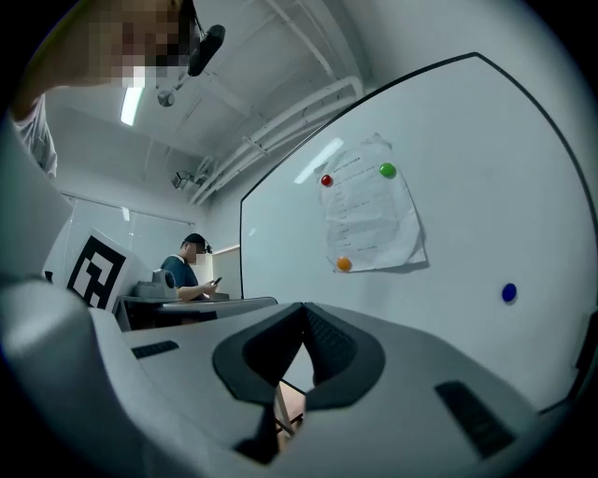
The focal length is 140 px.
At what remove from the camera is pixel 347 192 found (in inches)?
12.57

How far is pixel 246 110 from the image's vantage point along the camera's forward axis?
157.6 centimetres

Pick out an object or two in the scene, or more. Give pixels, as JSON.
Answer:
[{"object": "blue magnet", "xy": [509, 291]}]

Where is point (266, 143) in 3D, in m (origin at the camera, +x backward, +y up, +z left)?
(-1.530, 1.160, 0.431)

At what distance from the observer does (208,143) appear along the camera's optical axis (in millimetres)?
2044

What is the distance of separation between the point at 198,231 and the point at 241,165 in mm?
1718

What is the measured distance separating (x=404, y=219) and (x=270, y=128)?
169.0cm

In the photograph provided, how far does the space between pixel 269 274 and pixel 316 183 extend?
1.173 feet

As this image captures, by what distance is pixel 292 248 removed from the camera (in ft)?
1.424

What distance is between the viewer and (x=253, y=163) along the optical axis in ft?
6.718

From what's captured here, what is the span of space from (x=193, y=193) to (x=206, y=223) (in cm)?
68.1

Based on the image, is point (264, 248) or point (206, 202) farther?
point (206, 202)

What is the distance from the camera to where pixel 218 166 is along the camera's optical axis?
1.900m

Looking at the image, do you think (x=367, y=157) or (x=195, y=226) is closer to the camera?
(x=367, y=157)

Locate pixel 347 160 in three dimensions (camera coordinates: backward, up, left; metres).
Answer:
(-0.324, 0.196, -0.115)

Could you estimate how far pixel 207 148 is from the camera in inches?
84.88

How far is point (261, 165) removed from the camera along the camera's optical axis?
191.4 cm

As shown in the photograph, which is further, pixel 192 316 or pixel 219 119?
pixel 219 119
